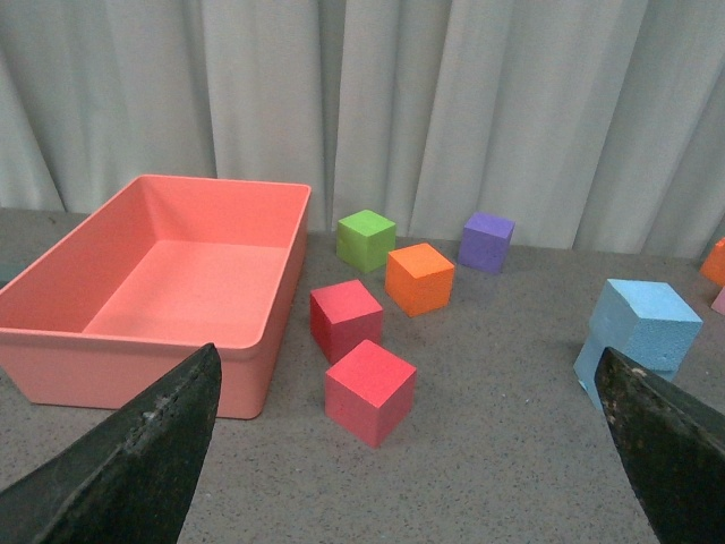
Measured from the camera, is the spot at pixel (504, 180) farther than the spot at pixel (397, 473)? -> Yes.
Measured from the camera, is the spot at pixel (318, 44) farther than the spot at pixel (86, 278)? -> Yes.
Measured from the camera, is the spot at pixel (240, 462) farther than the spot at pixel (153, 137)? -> No.
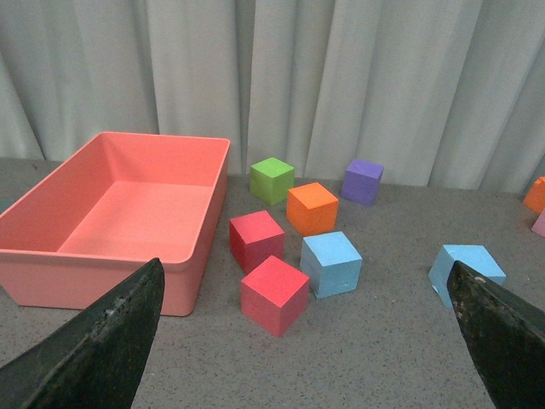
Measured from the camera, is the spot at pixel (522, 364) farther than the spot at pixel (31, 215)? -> No.
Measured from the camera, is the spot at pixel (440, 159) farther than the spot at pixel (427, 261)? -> Yes.
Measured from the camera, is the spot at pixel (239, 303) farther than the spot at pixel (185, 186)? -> No.
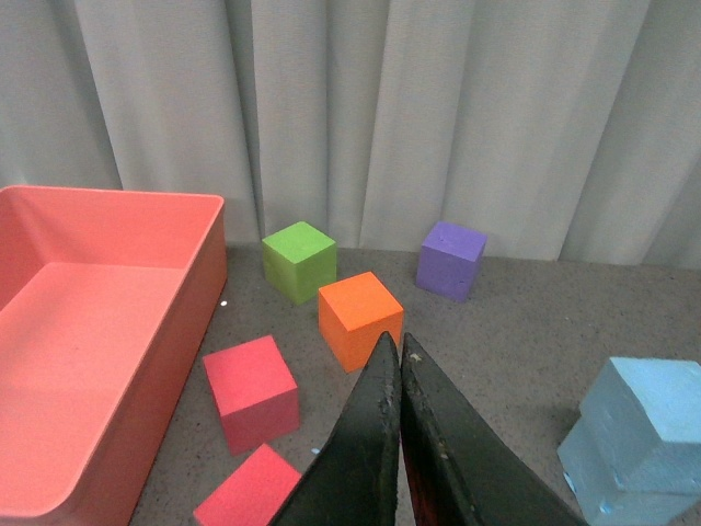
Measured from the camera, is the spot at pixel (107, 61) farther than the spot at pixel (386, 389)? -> Yes.
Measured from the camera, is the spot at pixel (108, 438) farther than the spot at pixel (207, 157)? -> No.
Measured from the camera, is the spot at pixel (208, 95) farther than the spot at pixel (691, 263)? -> No.
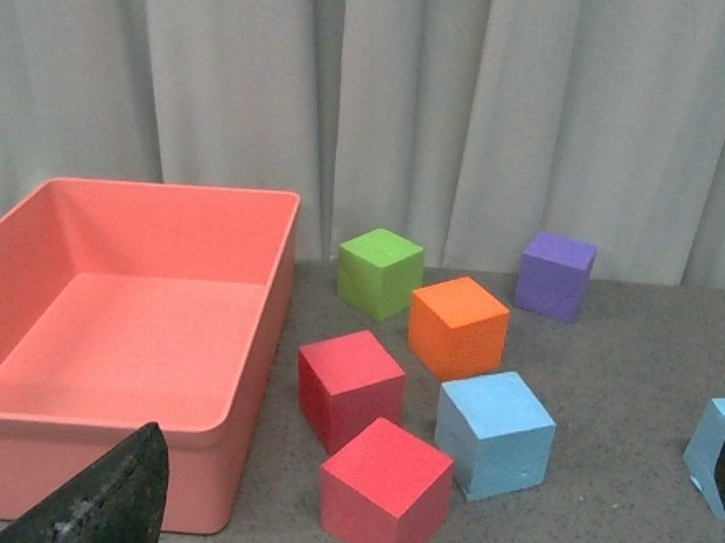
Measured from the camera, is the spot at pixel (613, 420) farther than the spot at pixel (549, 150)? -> No.
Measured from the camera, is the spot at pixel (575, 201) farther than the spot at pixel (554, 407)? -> Yes.
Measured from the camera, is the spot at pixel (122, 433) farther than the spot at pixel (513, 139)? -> No.
